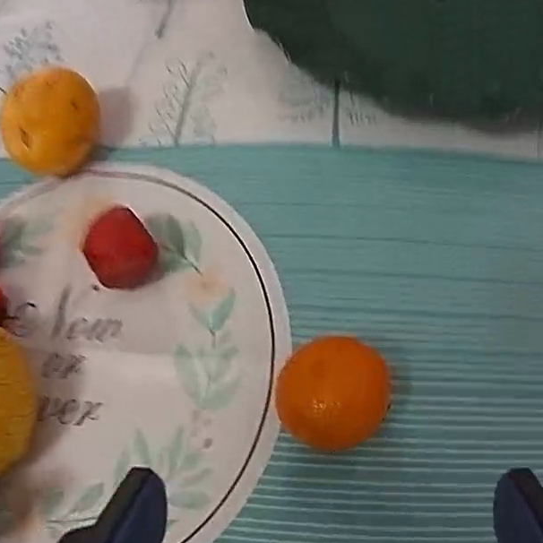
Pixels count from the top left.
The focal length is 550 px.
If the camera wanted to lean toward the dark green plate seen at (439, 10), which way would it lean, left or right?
Right
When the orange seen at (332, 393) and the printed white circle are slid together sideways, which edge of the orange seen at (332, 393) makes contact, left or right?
Left
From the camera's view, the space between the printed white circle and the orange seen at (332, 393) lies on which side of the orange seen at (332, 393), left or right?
Left
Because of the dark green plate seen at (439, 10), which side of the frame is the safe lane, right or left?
Left
